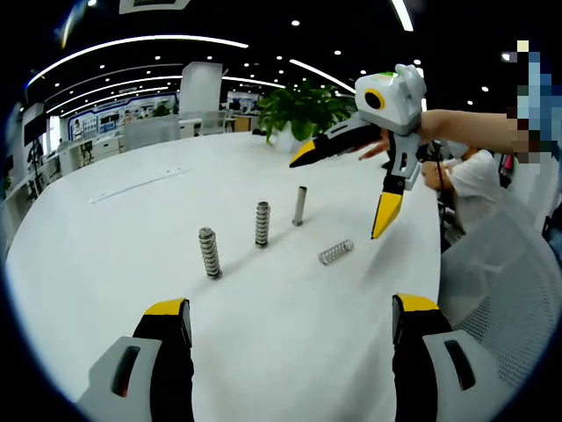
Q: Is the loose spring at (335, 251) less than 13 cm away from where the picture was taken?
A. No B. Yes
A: A
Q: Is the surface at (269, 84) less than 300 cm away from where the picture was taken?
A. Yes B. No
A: B
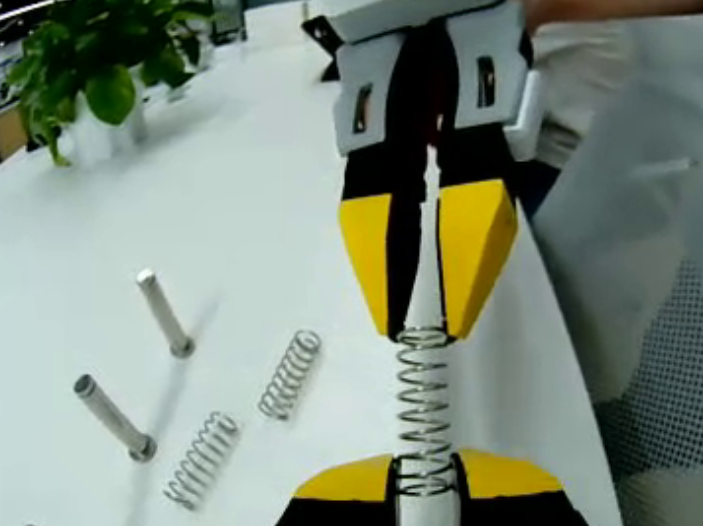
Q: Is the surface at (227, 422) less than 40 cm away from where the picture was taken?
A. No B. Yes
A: B
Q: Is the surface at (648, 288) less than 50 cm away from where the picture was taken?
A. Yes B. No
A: A
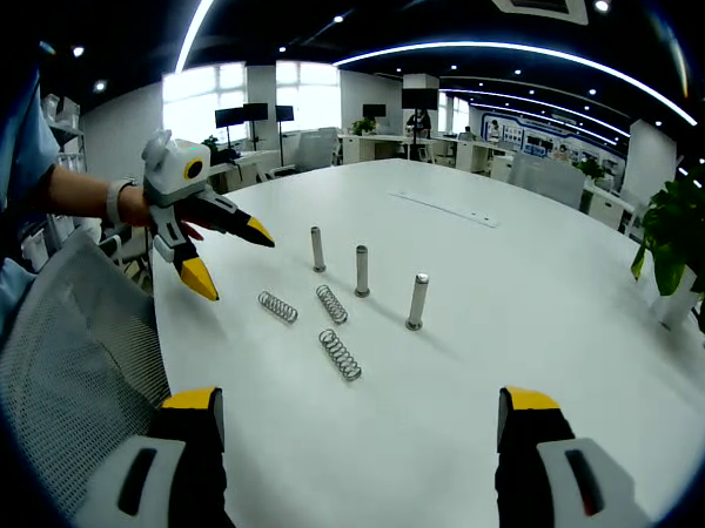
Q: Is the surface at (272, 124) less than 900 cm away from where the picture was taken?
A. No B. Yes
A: B
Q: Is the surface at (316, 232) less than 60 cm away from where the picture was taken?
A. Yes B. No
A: A
